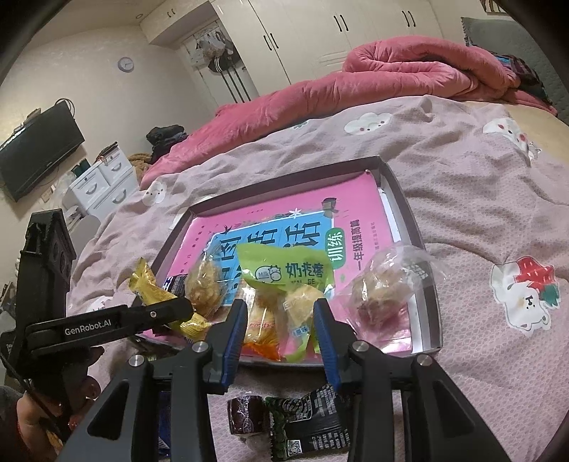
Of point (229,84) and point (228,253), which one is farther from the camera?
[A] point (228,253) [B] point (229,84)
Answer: [B] point (229,84)
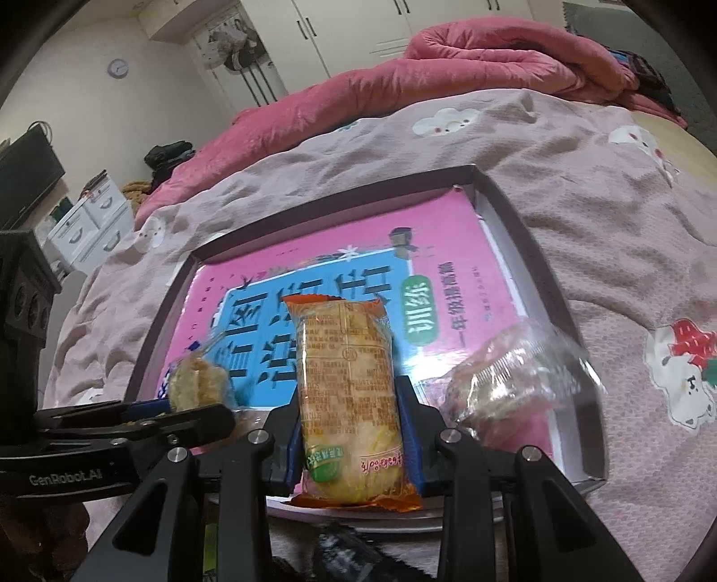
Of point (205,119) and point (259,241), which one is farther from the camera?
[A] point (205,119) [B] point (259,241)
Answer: [A] point (205,119)
